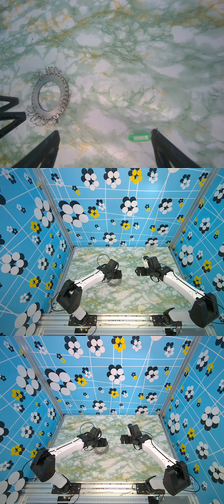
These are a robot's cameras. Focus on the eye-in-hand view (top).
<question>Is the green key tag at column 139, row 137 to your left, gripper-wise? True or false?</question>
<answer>false</answer>
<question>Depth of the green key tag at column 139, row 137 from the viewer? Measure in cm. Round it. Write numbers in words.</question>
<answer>twenty-one centimetres</answer>
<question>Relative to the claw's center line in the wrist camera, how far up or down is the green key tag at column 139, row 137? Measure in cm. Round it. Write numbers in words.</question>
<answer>eleven centimetres down</answer>
